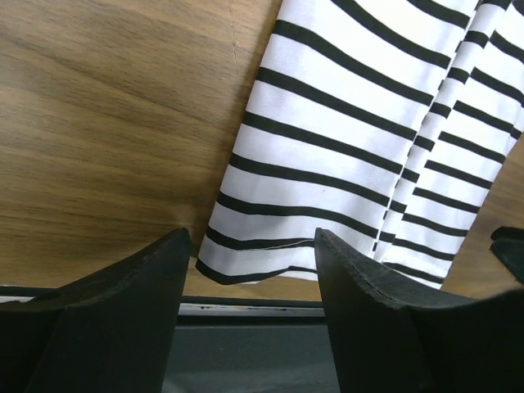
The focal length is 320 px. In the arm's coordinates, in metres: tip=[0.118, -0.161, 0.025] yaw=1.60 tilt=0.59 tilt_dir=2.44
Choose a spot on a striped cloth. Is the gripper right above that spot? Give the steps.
Striped cloth: pixel (382, 123)
Where the gripper would land: (246, 229)
Error right in the picture ≈ 0.077 m
Error up in the picture ≈ 0.043 m
Picture right, in the arm's axes = (cos(yaw), sin(yaw)) = (cos(1.60), sin(1.60)) = (-0.029, 1.000)
Picture up, in the arm's axes = (-sin(yaw), cos(yaw)) = (-1.000, -0.029)
Move = error right × picture right + error up × picture up = 0.077 × (-0.029, 1.000) + 0.043 × (-1.000, -0.029) = (-0.045, 0.076) m
Goal = tip + move = (0.118, -0.161) + (-0.045, 0.076) = (0.073, -0.085) m
Distance to move = √((-0.045)² + 0.076²) = 0.088 m
Lined up (within 0.02 m)? 0.088 ≥ 0.02, so no
